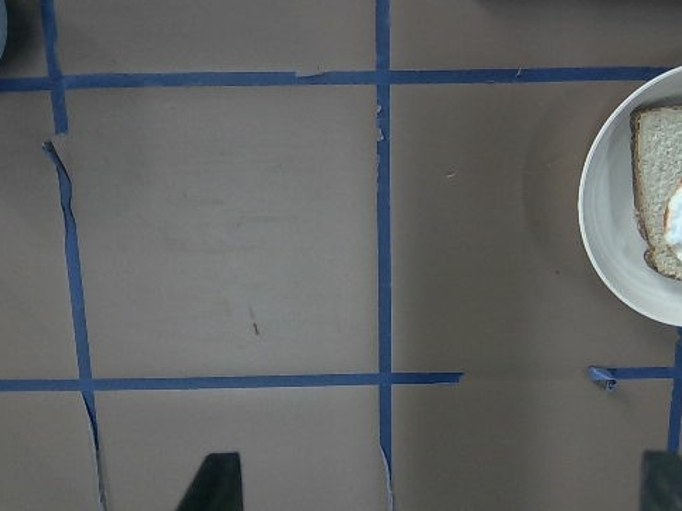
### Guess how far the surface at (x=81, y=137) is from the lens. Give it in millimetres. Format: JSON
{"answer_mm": 501}

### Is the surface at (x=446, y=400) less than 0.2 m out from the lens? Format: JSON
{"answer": false}

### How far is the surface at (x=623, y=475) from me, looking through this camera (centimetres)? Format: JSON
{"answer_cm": 54}

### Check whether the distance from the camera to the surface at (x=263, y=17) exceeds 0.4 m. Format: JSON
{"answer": true}

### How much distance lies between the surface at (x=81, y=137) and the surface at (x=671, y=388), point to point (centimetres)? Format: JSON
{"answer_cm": 51}

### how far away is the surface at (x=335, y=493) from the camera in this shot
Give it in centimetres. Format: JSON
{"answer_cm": 56}

